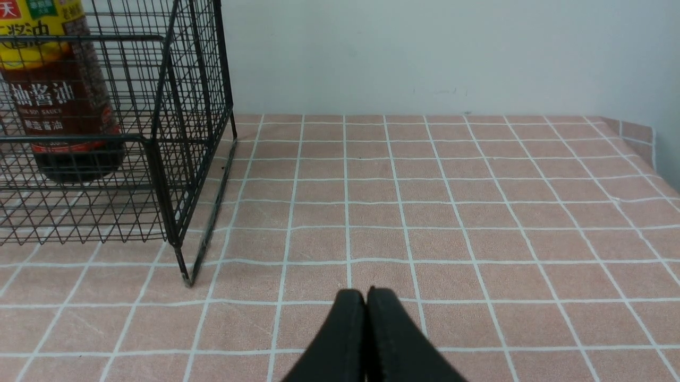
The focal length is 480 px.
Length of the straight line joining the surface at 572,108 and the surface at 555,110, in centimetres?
2.1 centimetres
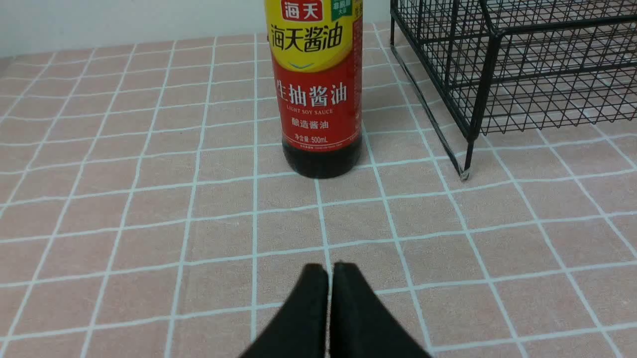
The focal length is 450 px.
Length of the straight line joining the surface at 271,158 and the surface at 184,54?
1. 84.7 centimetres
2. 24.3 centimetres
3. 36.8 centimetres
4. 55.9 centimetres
2.
